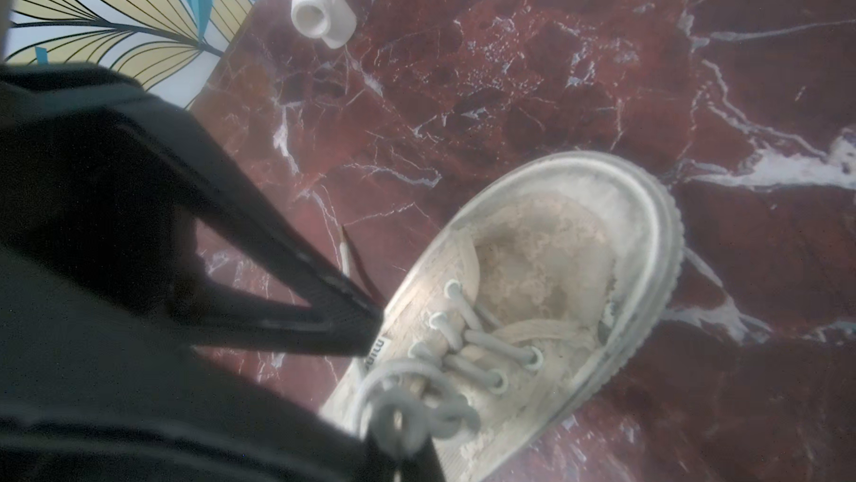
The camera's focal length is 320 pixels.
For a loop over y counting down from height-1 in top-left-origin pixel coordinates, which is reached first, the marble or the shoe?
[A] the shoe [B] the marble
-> A
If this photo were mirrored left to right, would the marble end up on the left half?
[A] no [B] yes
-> B
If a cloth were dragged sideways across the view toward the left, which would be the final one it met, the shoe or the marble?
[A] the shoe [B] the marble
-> A
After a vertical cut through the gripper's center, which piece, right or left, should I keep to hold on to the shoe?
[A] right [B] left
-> A
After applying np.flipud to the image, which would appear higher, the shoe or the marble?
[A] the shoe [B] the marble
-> A
